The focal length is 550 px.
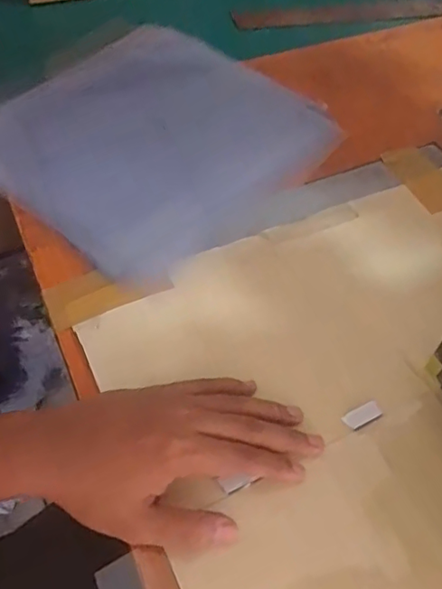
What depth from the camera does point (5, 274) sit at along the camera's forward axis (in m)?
1.45

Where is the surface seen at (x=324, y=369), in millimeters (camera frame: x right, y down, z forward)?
(82, 59, 446)

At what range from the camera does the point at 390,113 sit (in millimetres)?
631

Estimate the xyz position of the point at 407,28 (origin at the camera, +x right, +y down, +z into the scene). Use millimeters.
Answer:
(272, -388, 772)

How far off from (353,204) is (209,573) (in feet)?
1.16

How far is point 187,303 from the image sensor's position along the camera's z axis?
18.29 inches

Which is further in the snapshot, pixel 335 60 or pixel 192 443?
pixel 335 60

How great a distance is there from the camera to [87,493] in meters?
0.35

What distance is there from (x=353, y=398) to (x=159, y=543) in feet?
0.59

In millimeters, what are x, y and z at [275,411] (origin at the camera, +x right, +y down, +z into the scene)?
(39, 83, 402)

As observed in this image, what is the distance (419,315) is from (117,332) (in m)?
0.25

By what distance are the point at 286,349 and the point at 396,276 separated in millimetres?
126

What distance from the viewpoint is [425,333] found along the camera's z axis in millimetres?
457

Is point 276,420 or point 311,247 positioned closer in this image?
point 276,420

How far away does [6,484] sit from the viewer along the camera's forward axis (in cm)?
35.6

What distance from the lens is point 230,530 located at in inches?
14.16

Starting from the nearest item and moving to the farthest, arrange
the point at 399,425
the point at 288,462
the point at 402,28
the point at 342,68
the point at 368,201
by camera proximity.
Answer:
the point at 288,462 < the point at 399,425 < the point at 368,201 < the point at 342,68 < the point at 402,28

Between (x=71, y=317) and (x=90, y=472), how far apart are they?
0.15 meters

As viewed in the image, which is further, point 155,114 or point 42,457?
point 155,114

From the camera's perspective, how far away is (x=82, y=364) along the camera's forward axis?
17.24 inches

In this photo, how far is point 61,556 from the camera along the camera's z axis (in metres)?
0.54

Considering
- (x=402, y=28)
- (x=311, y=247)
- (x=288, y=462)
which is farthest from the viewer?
(x=402, y=28)

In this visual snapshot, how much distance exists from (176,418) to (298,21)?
0.65 metres
